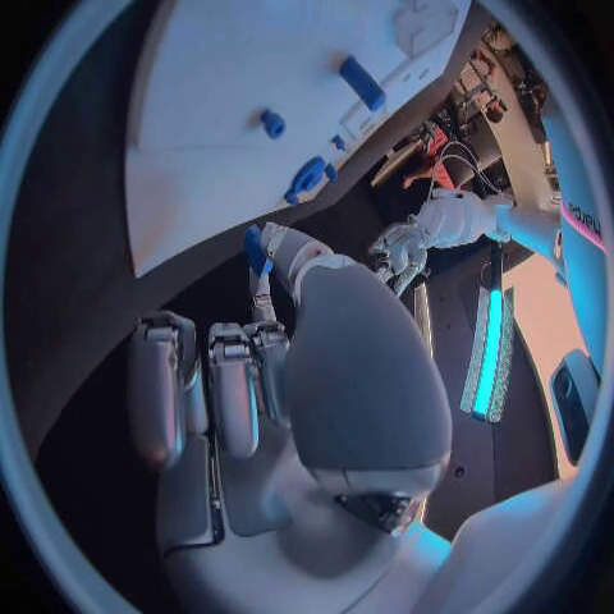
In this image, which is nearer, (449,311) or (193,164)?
(193,164)

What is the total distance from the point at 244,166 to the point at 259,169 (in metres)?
0.024

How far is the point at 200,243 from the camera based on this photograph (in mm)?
187

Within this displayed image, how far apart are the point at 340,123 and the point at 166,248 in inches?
9.14

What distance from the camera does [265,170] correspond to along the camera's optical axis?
163 mm

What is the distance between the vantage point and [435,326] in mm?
1868

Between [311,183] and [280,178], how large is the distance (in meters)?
0.061

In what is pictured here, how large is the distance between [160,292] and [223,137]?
192 mm

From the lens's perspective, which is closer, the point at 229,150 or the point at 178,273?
the point at 229,150

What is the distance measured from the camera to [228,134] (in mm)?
82

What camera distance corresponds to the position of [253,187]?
178 millimetres

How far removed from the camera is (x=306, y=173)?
221 mm

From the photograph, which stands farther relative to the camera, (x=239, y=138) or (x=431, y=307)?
(x=431, y=307)

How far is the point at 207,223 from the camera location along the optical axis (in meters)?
0.164

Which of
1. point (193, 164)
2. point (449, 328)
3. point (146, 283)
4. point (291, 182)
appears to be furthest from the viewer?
point (449, 328)

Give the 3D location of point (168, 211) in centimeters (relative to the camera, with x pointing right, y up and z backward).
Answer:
(-10.3, 5.9, -10.2)

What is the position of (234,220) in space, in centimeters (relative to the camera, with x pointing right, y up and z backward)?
(-8.9, 9.2, -20.9)

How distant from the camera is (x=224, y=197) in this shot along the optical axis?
0.151m

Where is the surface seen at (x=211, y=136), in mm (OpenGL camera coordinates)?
(-52, 79, -74)

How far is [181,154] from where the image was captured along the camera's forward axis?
0.068m

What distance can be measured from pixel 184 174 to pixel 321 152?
0.205 meters

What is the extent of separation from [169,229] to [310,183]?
0.203 metres

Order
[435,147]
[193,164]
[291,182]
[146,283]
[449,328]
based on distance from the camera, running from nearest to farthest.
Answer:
[193,164] → [146,283] → [291,182] → [435,147] → [449,328]
